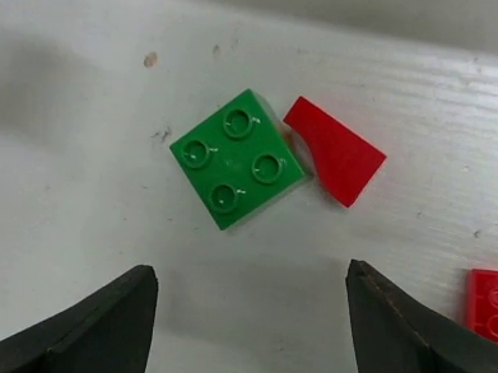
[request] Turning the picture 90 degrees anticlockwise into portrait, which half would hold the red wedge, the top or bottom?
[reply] Top.
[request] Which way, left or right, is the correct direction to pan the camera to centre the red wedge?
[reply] Right.
